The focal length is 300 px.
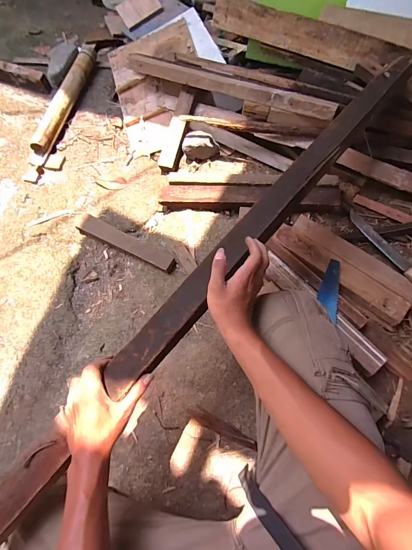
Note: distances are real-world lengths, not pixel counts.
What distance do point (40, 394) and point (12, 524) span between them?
0.390 meters

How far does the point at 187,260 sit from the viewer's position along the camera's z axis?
87.9cm

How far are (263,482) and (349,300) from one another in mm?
537

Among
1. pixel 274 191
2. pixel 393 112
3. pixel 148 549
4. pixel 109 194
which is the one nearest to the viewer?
pixel 148 549

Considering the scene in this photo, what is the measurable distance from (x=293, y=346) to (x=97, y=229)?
701 millimetres

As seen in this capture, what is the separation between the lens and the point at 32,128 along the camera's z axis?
1.158 metres

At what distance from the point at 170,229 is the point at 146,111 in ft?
1.623

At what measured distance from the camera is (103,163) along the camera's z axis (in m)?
1.075

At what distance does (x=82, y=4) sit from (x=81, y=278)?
1.463 m

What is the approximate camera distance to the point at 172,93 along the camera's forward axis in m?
1.104

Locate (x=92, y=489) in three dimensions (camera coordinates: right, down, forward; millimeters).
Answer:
(-141, 267, 389)

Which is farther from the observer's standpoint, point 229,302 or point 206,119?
point 206,119

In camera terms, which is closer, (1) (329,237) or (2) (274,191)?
(2) (274,191)

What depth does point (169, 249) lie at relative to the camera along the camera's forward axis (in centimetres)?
90.1

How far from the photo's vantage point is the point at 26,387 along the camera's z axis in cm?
78.3

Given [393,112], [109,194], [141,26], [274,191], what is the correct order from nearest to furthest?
[274,191], [393,112], [109,194], [141,26]

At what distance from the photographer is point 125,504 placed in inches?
20.09

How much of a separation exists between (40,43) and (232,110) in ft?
3.291

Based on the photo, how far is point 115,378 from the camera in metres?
0.456

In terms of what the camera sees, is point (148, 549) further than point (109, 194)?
No

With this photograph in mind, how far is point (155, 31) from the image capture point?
118.7 cm

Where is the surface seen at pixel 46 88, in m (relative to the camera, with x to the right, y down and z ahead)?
(-0.639, -0.750, 1.208)

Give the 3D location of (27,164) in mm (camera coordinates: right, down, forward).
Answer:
(-632, -393, 1080)
